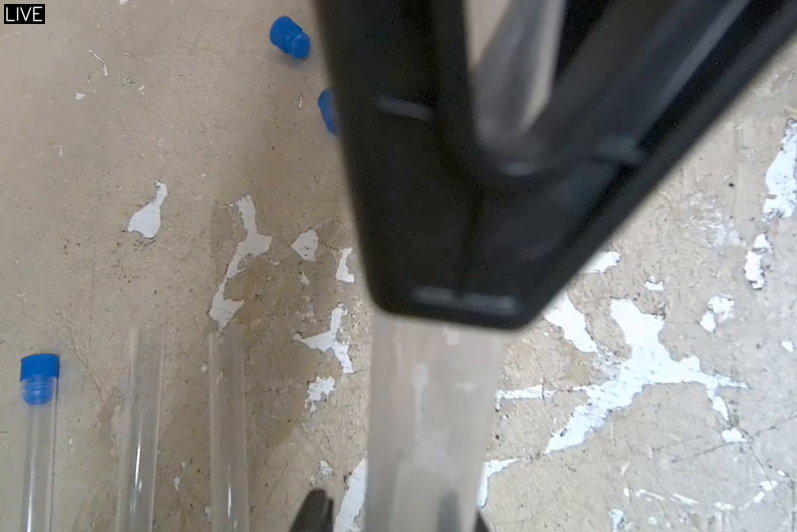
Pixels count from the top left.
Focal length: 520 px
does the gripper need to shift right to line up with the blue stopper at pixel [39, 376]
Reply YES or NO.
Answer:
NO
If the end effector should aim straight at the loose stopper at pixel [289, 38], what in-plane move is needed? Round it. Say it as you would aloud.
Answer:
Five centimetres to the left and five centimetres up
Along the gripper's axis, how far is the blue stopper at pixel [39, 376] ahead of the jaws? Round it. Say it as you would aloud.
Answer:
Thirteen centimetres
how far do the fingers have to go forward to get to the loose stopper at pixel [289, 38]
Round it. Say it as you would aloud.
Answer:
Twenty-three centimetres
